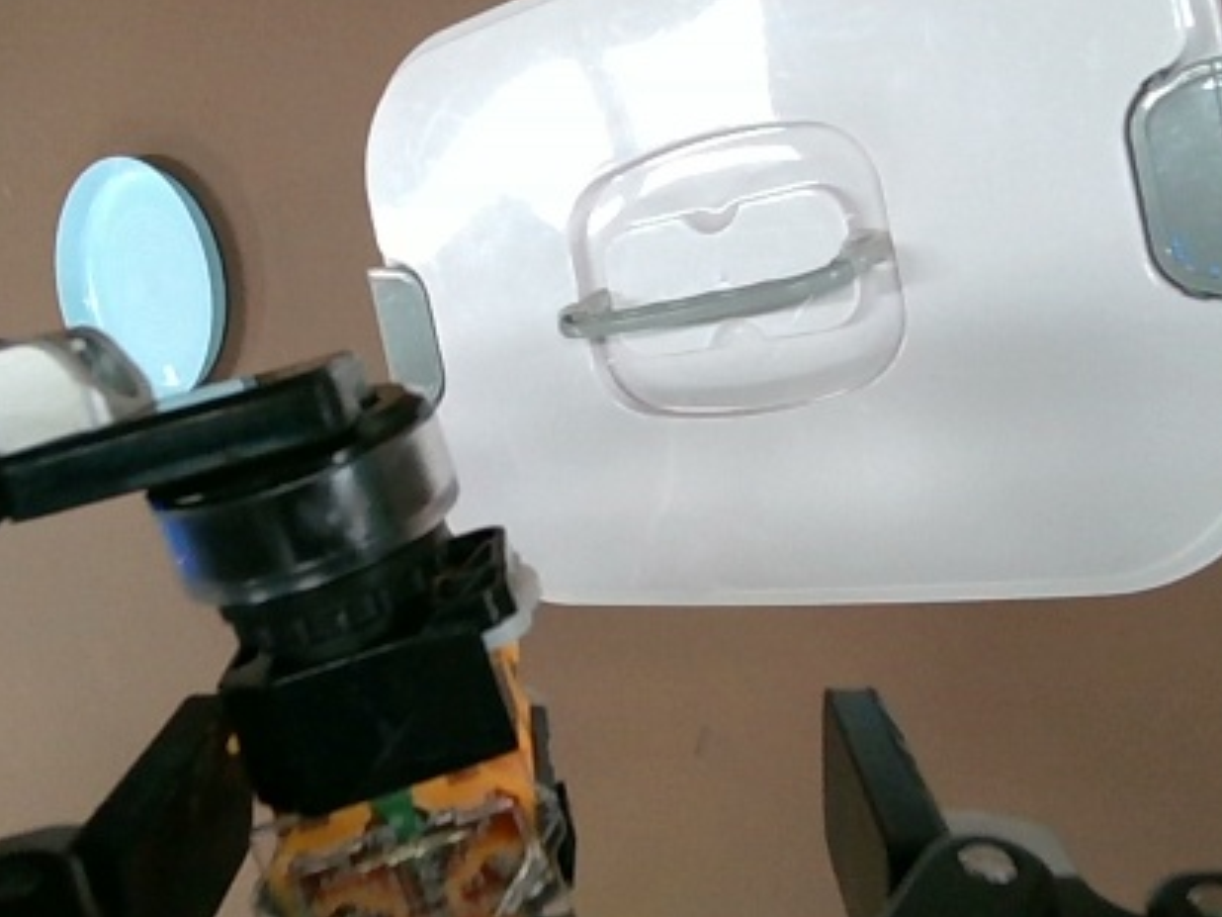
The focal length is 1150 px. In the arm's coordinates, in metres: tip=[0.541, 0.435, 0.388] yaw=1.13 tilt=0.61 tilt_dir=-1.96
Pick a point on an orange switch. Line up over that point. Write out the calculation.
Orange switch: at (378, 737)
Spot straight below the gripper: (533, 725)
Offset right in the picture ≈ 0.009 m (measured in the arm's xy plane; from this camera angle, the point appears left of the landing spot)
Offset up in the picture ≈ 0.019 m
Picture right, in the arm's axes = (cos(yaw), sin(yaw)) = (cos(1.13), sin(1.13)) = (0.427, 0.904)
Picture up, in the arm's axes = (-sin(yaw), cos(yaw)) = (-0.904, 0.427)
Move = offset right × picture right + offset up × picture up = 0.009 × (0.427, 0.904) + 0.019 × (-0.904, 0.427) = (-0.013, 0.016) m
Goal = tip + move = (0.541, 0.435) + (-0.013, 0.016) = (0.528, 0.451) m
Distance to move = √((-0.013)² + 0.016²) = 0.021 m
Lined up already (within 0.02 m)? 0.021 ≥ 0.02, so no
